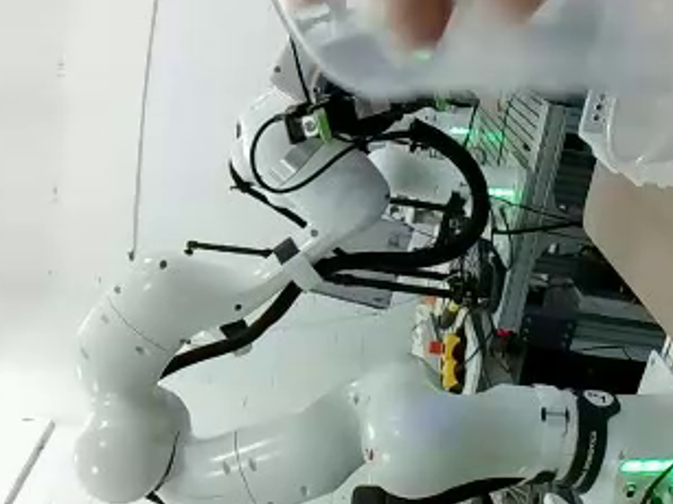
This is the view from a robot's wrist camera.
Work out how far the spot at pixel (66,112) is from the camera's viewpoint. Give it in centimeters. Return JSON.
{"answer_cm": 375.9}
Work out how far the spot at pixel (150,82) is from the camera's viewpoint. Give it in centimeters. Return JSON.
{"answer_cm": 372.7}
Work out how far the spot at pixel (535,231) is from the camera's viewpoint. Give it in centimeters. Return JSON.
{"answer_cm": 184.6}
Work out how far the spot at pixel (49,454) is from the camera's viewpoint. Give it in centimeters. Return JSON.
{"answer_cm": 301.0}
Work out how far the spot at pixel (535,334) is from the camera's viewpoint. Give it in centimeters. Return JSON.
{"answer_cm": 195.5}
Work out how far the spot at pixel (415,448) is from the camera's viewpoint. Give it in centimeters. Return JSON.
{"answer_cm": 79.9}
